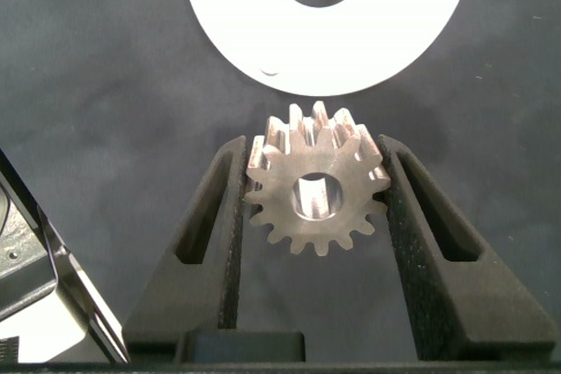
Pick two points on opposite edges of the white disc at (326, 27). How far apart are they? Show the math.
True span: about 12.1 cm
Edges: (203, 27), (443, 27)
Apparent span = 443 - 203 = 240 px
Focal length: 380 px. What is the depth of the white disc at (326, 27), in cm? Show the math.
Distance from the camera = focal length * true span / apparent span = 380 * 12.1 / 240 = 19.2 cm
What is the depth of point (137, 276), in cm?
26.0
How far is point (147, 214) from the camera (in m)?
0.244
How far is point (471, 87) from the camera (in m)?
0.196
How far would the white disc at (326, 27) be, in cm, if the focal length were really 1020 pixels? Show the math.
Distance from the camera = focal length * true span / apparent span = 1020 * 12.1 / 240 = 51.4 cm
